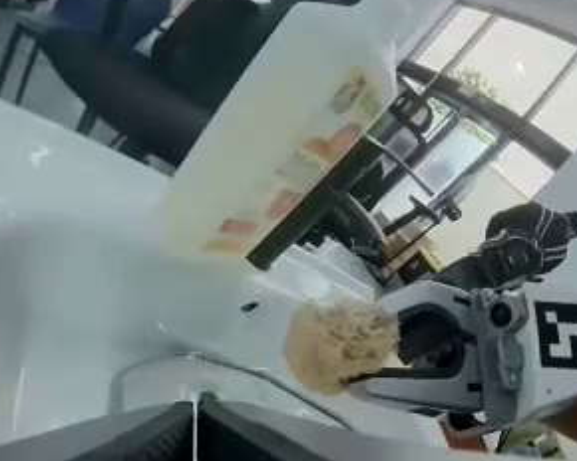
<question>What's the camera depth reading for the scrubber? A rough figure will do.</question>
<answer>About 183 millimetres.</answer>
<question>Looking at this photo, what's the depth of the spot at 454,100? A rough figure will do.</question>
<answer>About 4546 millimetres.</answer>
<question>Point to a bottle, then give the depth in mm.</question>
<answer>291,136, 208 millimetres</answer>
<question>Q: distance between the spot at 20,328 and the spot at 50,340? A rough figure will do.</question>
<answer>About 30 millimetres.</answer>
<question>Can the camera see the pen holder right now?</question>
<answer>Nope.</answer>
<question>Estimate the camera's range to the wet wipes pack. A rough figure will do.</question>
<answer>Can't see any wet wipes pack.</answer>
